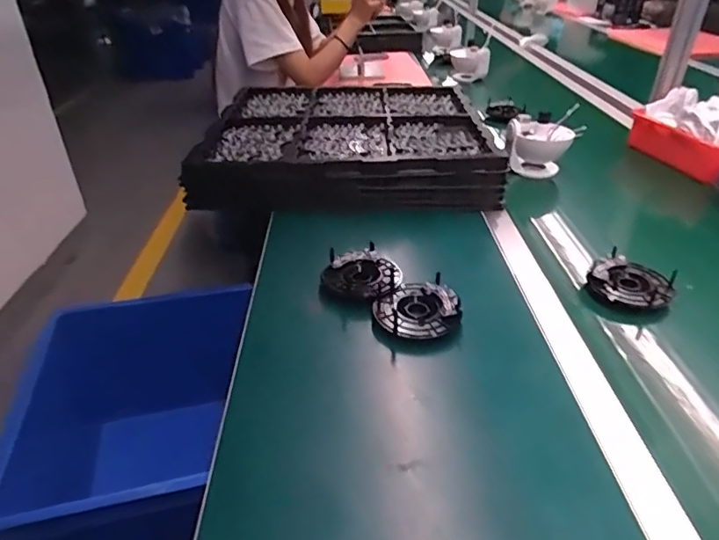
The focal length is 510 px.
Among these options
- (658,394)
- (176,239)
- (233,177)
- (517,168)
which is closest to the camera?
(658,394)

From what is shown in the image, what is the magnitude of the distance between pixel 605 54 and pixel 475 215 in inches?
86.25

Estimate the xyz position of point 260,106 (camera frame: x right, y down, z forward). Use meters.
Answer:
(-0.219, -0.361, 1.119)

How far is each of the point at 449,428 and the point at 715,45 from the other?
258.5 centimetres

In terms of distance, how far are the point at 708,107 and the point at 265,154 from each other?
0.875 metres

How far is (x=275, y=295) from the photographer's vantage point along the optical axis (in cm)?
64.0

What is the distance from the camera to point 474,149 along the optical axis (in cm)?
87.0

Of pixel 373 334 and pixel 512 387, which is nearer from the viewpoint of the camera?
pixel 512 387

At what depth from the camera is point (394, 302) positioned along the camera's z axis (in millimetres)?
612

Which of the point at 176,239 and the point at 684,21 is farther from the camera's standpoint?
the point at 176,239

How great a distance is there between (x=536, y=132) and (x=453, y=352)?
56.5 centimetres

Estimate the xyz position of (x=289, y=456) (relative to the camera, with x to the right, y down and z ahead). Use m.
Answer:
(-0.080, 0.214, 0.579)

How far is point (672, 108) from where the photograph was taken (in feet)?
3.353

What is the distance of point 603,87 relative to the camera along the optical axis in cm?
213.1

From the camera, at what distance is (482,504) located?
51.5cm

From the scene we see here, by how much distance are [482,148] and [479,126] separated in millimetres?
104

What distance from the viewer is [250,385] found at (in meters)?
0.587

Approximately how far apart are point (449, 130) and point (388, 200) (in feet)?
0.763

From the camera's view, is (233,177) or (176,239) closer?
(233,177)

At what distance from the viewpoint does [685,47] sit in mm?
1069

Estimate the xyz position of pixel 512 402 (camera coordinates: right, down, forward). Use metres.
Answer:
(0.161, 0.139, 0.532)

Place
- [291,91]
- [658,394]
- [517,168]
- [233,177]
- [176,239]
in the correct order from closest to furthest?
1. [658,394]
2. [233,177]
3. [517,168]
4. [291,91]
5. [176,239]

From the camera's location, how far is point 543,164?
0.968 meters
